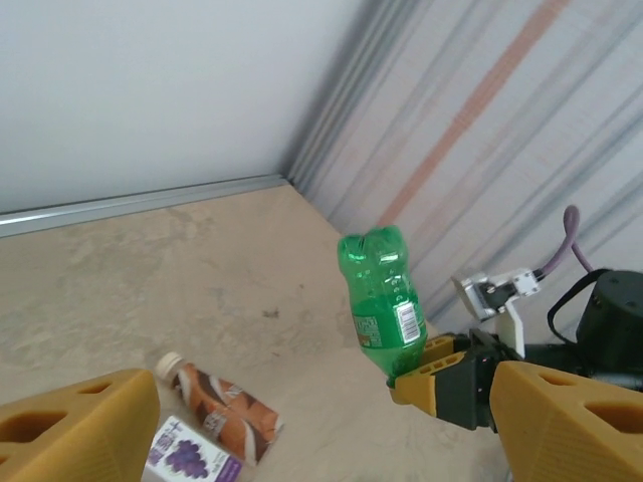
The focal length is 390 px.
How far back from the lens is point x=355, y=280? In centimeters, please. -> About 34.7 cm
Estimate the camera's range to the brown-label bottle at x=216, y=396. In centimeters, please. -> About 43.7 cm
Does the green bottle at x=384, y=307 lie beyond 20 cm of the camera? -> Yes
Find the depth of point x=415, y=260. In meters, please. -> About 0.888 m
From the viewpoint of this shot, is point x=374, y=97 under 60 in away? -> Yes
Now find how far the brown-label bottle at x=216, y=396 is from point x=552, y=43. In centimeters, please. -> About 75.3 cm
